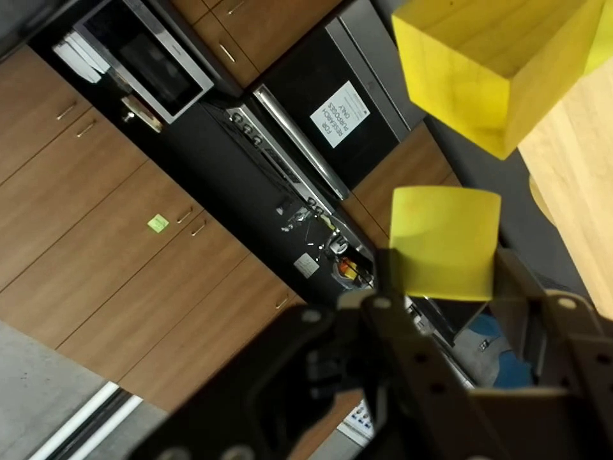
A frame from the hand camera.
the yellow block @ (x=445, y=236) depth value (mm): 154
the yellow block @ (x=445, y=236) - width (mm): 37
